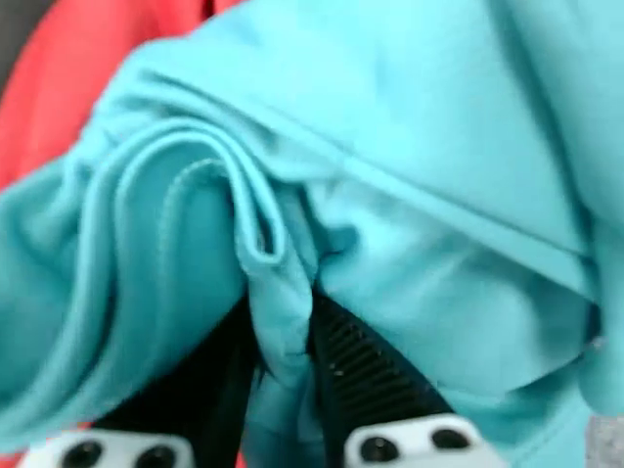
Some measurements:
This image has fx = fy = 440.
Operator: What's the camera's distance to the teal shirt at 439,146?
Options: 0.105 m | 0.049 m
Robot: 0.105 m
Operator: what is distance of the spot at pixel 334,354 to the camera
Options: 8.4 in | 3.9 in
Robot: 3.9 in
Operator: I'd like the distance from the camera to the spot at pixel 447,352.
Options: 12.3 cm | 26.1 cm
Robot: 12.3 cm
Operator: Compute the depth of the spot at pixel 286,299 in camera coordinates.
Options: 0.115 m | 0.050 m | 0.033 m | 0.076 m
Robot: 0.115 m
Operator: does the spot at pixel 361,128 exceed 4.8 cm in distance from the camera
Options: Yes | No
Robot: Yes
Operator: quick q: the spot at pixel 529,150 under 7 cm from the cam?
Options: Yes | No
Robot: No
